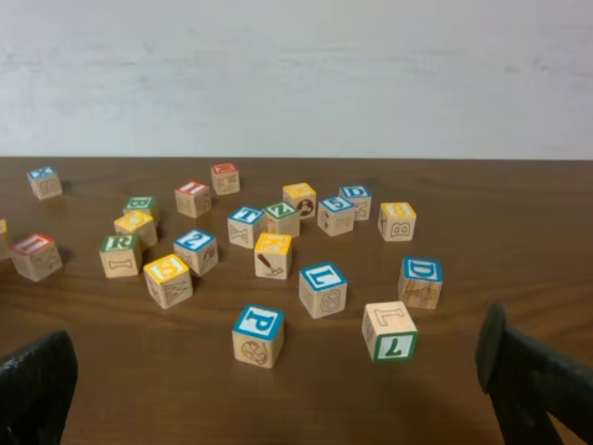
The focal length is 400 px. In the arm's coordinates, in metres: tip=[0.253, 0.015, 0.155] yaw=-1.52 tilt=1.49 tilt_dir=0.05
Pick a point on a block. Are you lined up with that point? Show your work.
Block: at (257, 334)
Spot straight below the gripper: below the image
Error right in the image ≈ -0.017 m
Error up in the image ≈ 0.140 m
Image right, in the arm's axes = (cos(yaw), sin(yaw)) = (cos(-1.52), sin(-1.52)) = (0.051, -0.999)
Image up, in the arm's axes = (-sin(yaw), cos(yaw)) = (0.999, 0.051)
Move = error right × image right + error up × image up = -0.017 × (0.051, -0.999) + 0.140 × (0.999, 0.051) = (0.139, 0.024) m
Target = tip + move = (0.253, 0.015) + (0.139, 0.024) = (0.392, 0.039) m
Length of the move = √(0.139² + 0.024²) = 0.141 m
Lined up (within 0.02 m)? 0.141 ≥ 0.02, so no
